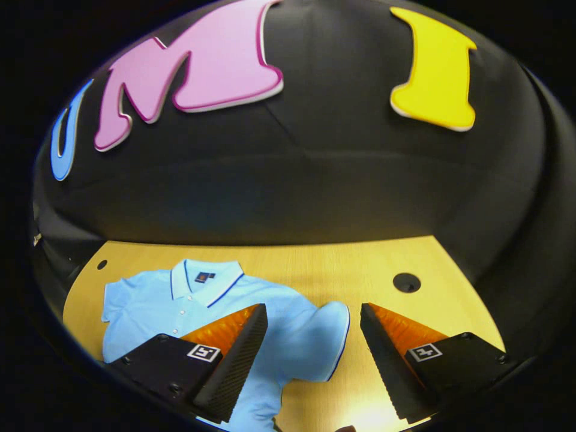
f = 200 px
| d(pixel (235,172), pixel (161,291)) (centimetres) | 31.8 |
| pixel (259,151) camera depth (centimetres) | 26.7 |
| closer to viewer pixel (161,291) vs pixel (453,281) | pixel (453,281) |
